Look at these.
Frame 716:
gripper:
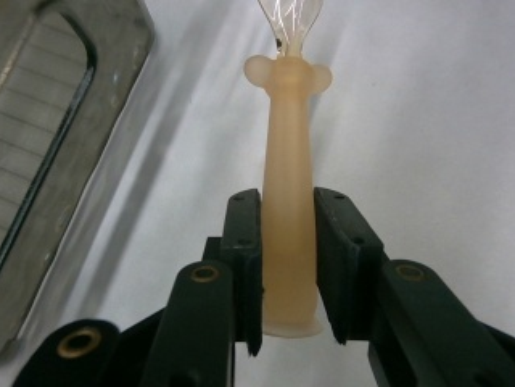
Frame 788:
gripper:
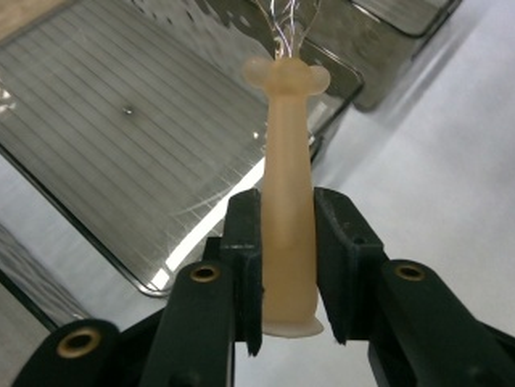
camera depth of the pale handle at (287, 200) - 8.2 centimeters.
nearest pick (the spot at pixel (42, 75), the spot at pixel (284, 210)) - The spot at pixel (284, 210).
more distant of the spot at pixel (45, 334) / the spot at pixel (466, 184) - The spot at pixel (466, 184).
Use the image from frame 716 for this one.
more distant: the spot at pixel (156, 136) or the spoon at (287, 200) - The spot at pixel (156, 136).
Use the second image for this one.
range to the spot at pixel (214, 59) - 26.9 centimeters.
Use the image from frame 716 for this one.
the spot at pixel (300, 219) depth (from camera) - 8.3 centimeters.
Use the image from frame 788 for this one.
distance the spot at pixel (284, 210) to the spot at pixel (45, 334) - 18.2 centimeters.
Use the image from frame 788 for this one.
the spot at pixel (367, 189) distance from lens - 24.6 centimeters.
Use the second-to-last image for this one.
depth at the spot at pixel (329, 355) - 13.1 centimeters.
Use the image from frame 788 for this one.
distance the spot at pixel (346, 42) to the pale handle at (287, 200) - 18.9 centimeters.
